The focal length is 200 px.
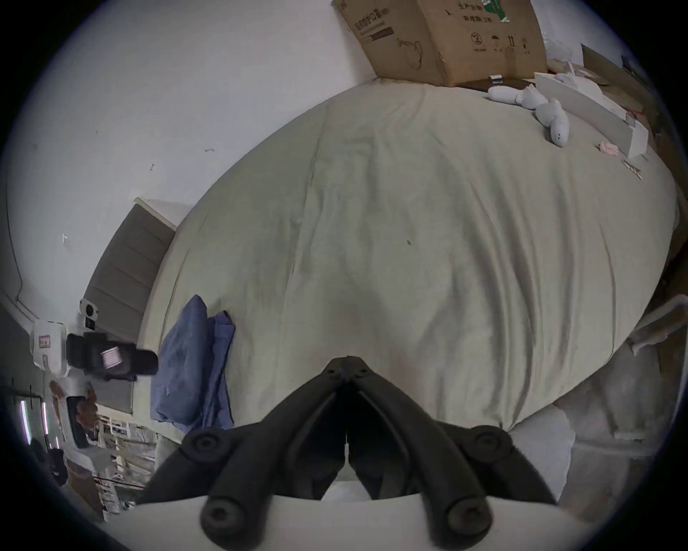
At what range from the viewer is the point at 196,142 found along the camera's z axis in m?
0.724

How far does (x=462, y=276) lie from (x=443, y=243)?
36 mm

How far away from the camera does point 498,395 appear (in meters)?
0.093

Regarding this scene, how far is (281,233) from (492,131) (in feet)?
1.160

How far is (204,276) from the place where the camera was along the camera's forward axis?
366 mm

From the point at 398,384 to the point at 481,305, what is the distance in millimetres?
83

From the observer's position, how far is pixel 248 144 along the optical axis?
2.758 feet

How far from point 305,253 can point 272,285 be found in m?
0.058

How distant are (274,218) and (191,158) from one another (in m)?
1.011

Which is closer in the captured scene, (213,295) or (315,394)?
(315,394)

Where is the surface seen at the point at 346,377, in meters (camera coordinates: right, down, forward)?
(0.001, 0.045, 0.084)

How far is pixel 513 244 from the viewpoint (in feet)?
0.428

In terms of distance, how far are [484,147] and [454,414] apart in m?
0.294

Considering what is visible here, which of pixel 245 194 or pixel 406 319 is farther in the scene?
pixel 245 194

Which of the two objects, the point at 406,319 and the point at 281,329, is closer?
the point at 406,319

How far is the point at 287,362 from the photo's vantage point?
0.181 meters

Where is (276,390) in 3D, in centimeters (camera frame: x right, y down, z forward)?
(-6.6, 11.1, 17.1)

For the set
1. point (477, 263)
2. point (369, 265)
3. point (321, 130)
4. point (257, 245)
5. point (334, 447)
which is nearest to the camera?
point (334, 447)

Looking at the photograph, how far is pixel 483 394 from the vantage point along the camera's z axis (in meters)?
0.099

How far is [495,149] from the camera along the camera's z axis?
17.9 centimetres

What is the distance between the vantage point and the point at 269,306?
22.7 centimetres

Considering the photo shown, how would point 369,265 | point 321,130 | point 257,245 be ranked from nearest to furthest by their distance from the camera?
point 369,265
point 257,245
point 321,130

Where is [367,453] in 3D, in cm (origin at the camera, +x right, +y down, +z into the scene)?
(1.0, 7.8, 6.7)
